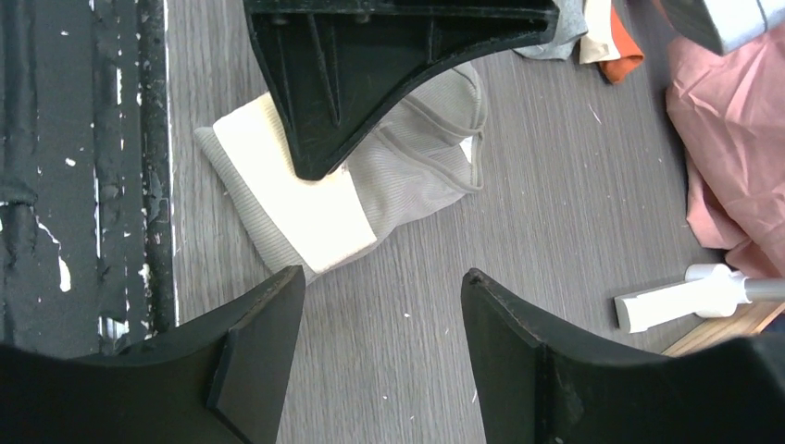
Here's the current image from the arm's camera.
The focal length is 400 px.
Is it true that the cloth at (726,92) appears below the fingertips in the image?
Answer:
no
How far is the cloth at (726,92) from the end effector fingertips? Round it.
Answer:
approx 18 in
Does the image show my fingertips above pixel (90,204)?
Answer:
no
